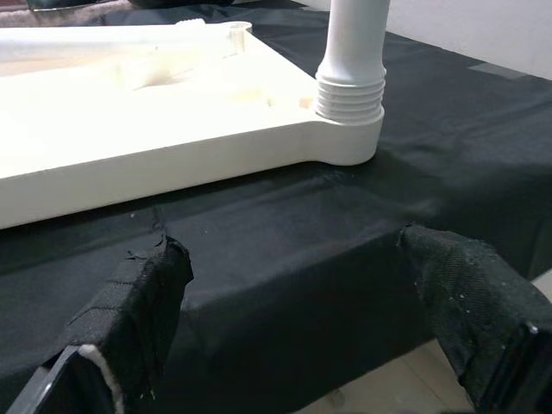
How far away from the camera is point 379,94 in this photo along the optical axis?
25.3cm

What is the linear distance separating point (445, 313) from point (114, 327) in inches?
2.81

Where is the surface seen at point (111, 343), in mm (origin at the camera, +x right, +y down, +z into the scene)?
(-29, 24, 62)

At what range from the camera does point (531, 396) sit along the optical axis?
0.062 metres

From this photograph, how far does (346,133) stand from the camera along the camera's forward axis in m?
0.259

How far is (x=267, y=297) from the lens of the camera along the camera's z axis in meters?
0.196

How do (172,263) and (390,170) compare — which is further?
(390,170)

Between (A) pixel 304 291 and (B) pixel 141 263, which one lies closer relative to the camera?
(B) pixel 141 263

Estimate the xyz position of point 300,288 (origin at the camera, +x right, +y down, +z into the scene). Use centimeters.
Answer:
(1.4, 4.7, 20.3)

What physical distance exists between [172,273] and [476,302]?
70 millimetres

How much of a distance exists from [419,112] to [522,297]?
0.326m

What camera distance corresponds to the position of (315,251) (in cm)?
21.2

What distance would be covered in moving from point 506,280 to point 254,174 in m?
0.215

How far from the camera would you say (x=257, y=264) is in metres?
0.204

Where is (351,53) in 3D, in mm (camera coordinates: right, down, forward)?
(51, -104, 235)

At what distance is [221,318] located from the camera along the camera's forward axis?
7.35 inches

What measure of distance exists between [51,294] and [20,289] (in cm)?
1.9

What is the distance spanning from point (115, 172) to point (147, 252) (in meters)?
0.164

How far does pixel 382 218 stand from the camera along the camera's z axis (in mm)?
231

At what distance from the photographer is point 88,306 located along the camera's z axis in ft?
0.220

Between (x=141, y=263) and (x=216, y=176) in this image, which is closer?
(x=141, y=263)
